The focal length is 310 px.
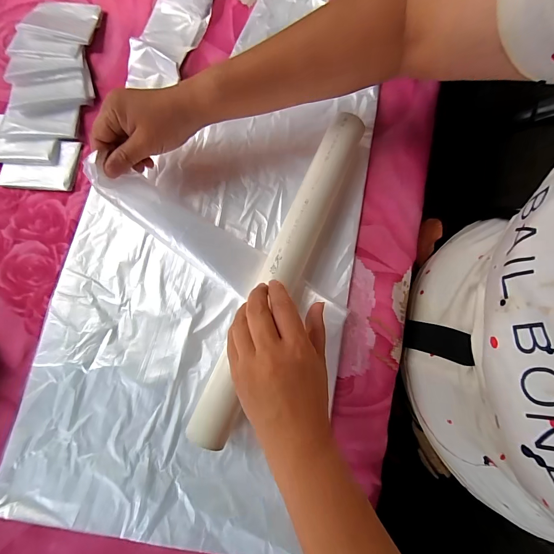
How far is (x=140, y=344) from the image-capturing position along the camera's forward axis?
1.049 feet

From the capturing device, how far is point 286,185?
13.94 inches

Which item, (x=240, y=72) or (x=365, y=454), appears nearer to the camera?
(x=240, y=72)

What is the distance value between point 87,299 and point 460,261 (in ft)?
1.337

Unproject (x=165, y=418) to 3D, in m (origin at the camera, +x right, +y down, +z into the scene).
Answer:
(-0.111, 0.141, 0.307)

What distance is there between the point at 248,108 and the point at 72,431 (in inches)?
14.17

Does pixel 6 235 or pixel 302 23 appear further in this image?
pixel 6 235

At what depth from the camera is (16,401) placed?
1.016 feet

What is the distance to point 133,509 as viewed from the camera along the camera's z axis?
0.289 metres

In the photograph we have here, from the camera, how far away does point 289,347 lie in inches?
8.57

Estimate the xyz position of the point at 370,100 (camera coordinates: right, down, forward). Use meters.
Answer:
(0.112, -0.212, 0.372)

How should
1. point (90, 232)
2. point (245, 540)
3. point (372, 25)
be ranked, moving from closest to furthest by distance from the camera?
1. point (372, 25)
2. point (245, 540)
3. point (90, 232)

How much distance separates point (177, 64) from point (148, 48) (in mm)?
34

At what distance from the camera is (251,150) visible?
1.191 ft

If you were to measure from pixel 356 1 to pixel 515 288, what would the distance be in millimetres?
254

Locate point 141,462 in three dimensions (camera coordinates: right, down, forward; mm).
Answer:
(-131, 179, 299)

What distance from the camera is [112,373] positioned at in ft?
1.026

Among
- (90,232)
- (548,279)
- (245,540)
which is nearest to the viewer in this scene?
(548,279)

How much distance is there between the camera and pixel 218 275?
1.032 ft

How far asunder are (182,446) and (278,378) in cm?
16.0

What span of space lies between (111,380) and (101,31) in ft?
1.392

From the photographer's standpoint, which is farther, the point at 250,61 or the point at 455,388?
the point at 455,388

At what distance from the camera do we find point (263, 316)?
0.227 m
